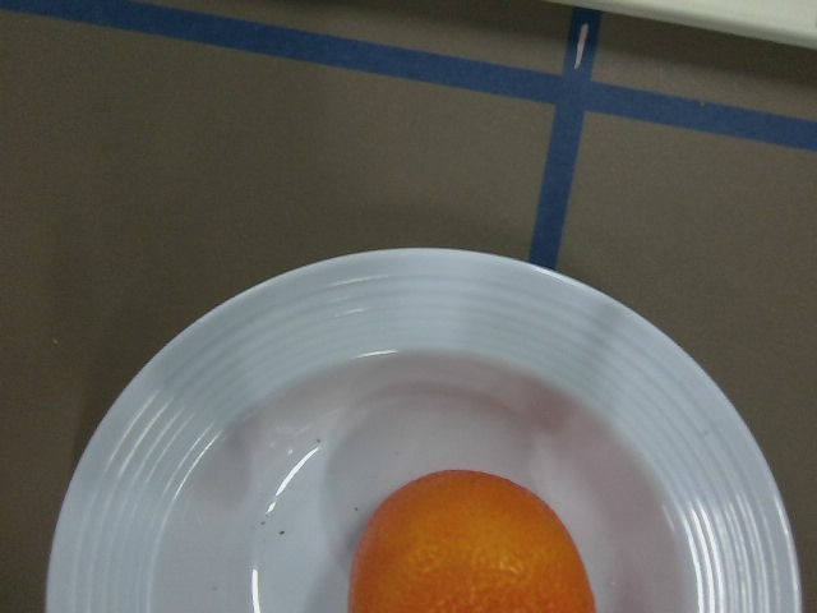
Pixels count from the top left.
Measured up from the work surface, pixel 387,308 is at 35 millimetres.
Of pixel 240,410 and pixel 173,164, pixel 240,410 is higher.
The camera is 211 millimetres above the work surface.
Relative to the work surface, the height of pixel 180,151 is 0 millimetres.
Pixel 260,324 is 36 millimetres above the work surface.
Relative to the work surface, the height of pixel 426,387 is 20 millimetres.
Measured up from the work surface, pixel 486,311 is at 34 millimetres.
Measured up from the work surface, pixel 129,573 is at 36 millimetres.
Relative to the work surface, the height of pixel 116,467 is 38 millimetres.
